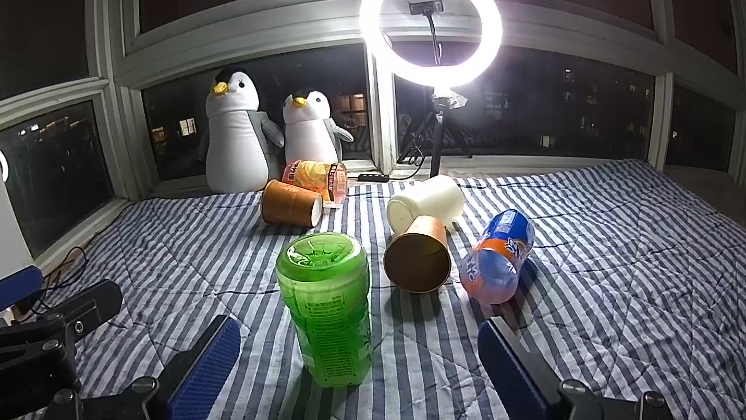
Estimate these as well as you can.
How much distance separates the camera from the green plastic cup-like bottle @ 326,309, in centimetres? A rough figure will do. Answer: 19 cm
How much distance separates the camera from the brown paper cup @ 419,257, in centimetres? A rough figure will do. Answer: 34 cm
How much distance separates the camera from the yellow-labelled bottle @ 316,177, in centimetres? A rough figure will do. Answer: 52 cm
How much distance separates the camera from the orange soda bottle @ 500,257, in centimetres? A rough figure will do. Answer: 29 cm
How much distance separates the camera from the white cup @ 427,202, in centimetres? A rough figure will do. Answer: 42 cm
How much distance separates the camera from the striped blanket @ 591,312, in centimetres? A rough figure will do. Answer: 27 cm
